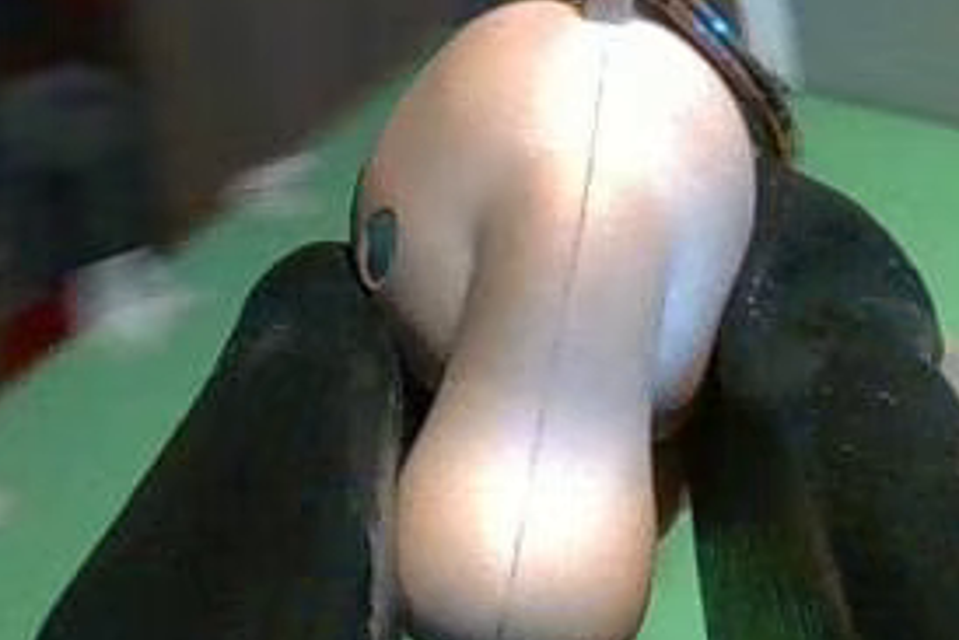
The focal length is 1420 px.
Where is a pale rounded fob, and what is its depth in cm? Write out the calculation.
Position in the image: (547, 309)
Endpoints: (378, 292), (695, 380)
Size in the image = √((695 − 378)² + (380 − 292)²) = 329 px
True size ≈ 1.8 cm
Depth = focal length × true size ÷ size in the image = 1420 × 1.8 ÷ 329 = 7.8 cm
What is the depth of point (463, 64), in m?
0.086
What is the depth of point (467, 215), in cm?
8.0
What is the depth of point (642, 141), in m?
0.079
